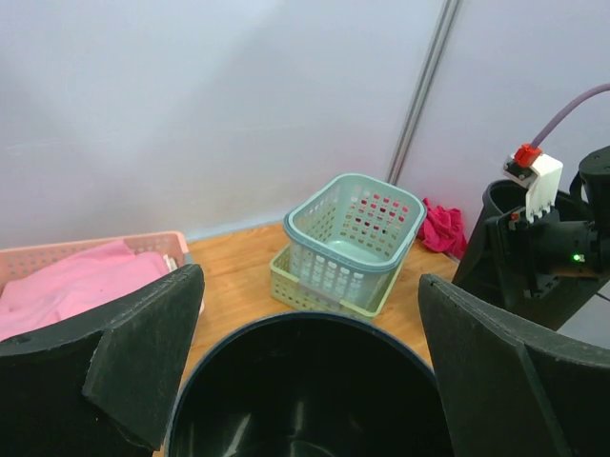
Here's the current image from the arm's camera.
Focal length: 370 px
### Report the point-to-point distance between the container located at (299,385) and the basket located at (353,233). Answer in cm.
50.4

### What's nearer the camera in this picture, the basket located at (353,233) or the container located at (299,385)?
container

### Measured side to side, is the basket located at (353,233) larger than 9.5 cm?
yes

